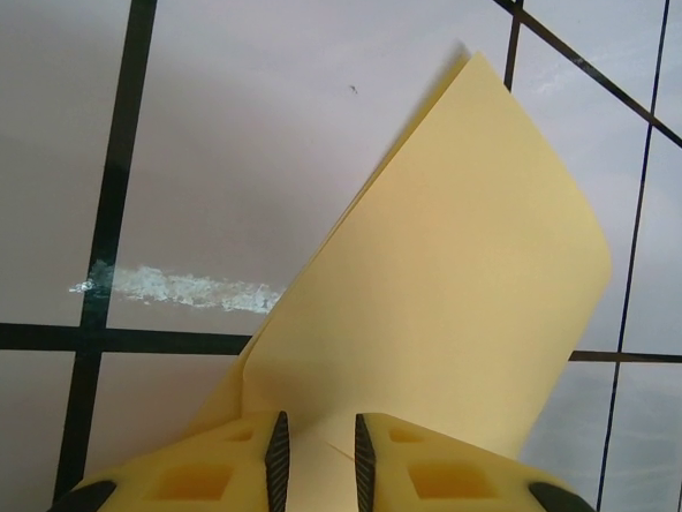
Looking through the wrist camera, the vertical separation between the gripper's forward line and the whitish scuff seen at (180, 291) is 1.3 inches up.
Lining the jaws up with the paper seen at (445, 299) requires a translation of 1.3 inches to the right and 0.4 inches up.
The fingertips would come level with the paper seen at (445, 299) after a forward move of 1.4 inches.
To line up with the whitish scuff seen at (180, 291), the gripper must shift left.
